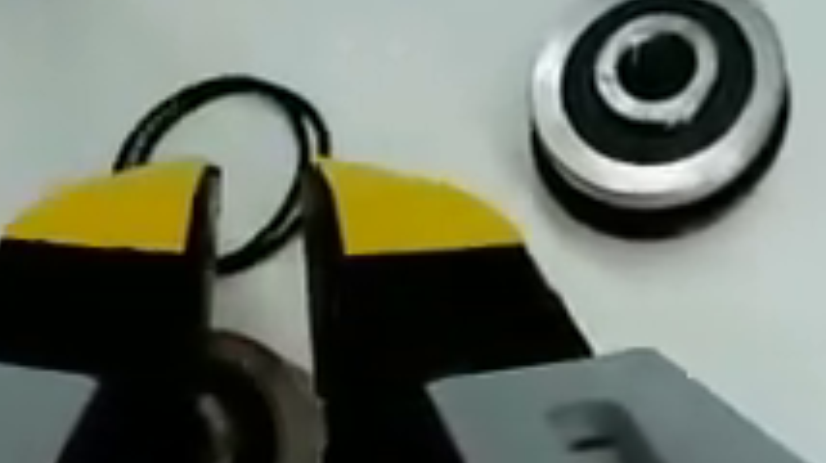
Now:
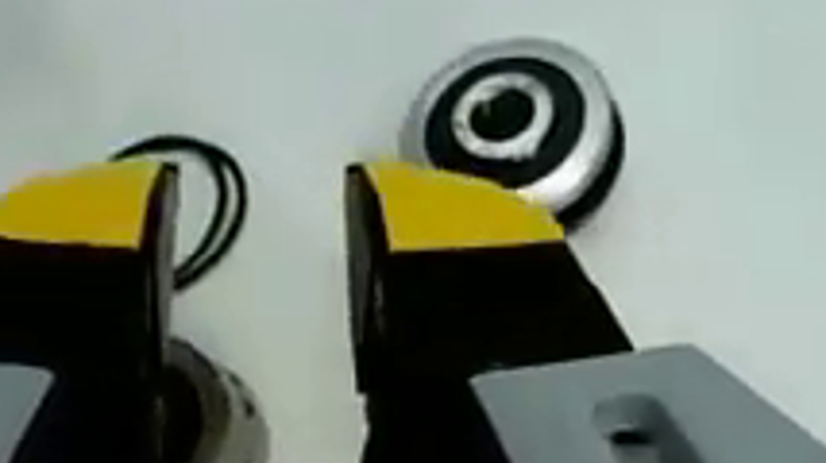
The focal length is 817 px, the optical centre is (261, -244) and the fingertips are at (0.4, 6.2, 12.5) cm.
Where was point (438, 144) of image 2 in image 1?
[577, 99]
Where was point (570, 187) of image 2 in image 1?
[734, 158]
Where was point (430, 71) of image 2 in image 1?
[546, 6]
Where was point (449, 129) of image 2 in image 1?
[592, 81]
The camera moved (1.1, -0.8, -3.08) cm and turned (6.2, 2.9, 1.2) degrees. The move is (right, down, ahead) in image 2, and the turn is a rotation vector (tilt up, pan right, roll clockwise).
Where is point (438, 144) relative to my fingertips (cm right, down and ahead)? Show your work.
Match in image 1: (577, 99)
Lens distortion: too large to triangulate
Depth by eye ~ 13.9 cm
Right of the camera ~ 3.3 cm
Down from the camera ~ 7.3 cm
Offset = (right, down, depth) - fingertips = (3.3, 7.3, 13.9) - (0.4, 6.2, 12.5) = (2.9, 1.1, 1.4) cm
Between the fingers? maybe
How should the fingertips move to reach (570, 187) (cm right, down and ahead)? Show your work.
Match in image 1: (734, 158)
Lens distortion: too large to triangulate
Depth by eye ~ 12.2 cm
Right of the camera ~ 5.4 cm
Down from the camera ~ 7.6 cm
Offset = (right, down, depth) - fingertips = (5.4, 7.6, 12.2) - (0.4, 6.2, 12.5) = (5.0, 1.4, -0.3) cm
Between the fingers? no
